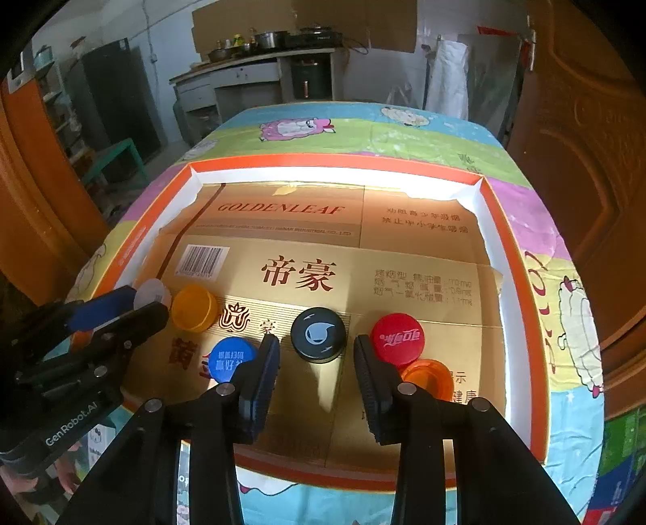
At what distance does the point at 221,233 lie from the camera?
0.617 feet

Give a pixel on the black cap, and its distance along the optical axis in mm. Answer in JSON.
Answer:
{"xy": [317, 339], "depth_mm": 125}

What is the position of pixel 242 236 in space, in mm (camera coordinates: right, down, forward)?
(-59, -31, 185)

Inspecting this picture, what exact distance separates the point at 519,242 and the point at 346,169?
18.0 cm

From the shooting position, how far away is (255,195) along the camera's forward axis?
0.737 ft

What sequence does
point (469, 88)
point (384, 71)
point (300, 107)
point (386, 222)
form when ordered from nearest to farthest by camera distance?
1. point (386, 222)
2. point (300, 107)
3. point (469, 88)
4. point (384, 71)

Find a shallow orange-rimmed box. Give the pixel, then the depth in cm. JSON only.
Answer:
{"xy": [331, 160], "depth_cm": 20.8}

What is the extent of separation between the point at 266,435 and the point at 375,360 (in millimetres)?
72

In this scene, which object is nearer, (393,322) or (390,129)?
(393,322)

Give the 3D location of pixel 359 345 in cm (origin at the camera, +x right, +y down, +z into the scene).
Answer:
(1.9, 3.2, 11.0)

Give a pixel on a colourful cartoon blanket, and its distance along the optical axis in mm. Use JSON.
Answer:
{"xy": [363, 125], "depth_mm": 326}

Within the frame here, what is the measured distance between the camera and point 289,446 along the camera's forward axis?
0.349 ft

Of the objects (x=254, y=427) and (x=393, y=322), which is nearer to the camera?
(x=254, y=427)

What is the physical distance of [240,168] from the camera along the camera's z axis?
0.750 feet

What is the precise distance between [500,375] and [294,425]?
12.5 centimetres

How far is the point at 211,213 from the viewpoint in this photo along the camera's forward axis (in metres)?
0.212

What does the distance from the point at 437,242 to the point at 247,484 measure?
0.201 metres

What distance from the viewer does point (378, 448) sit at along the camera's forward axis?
102 millimetres

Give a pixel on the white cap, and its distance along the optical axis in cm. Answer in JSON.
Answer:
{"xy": [151, 294], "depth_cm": 14.8}

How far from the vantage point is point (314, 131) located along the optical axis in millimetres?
323

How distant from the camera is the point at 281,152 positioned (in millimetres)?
289
